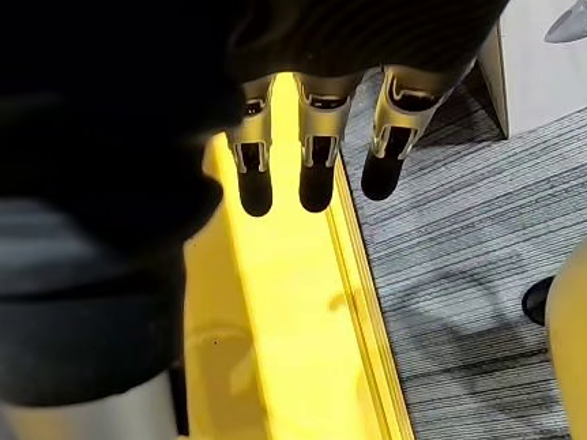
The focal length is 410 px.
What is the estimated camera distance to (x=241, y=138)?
138 millimetres

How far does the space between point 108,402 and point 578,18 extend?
41.5 cm

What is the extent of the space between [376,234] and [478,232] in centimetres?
13.5

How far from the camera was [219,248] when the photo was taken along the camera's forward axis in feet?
1.511

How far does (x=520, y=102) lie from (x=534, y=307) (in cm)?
23.4

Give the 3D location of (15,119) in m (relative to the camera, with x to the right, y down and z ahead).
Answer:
(-0.029, -0.010, 0.044)

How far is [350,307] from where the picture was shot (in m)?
0.401

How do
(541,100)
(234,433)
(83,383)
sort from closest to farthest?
(83,383) → (234,433) → (541,100)

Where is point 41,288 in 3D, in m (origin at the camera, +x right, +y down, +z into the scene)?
(-0.032, 0.009, 0.050)

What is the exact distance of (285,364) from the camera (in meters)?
0.405

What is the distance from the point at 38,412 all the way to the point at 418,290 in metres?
0.544

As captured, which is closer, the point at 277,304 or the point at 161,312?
the point at 161,312

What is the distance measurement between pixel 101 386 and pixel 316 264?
36.2 cm

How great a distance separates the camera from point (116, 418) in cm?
6.0

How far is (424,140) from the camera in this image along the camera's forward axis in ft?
1.912

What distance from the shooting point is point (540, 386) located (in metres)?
0.468

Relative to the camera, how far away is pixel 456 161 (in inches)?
21.98

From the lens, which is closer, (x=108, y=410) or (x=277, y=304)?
(x=108, y=410)

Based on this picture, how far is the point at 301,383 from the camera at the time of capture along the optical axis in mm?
393

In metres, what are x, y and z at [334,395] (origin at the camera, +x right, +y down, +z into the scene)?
(0.040, 0.173, 0.381)

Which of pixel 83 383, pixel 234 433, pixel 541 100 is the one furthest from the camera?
pixel 541 100

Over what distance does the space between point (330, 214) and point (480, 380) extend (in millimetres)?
295
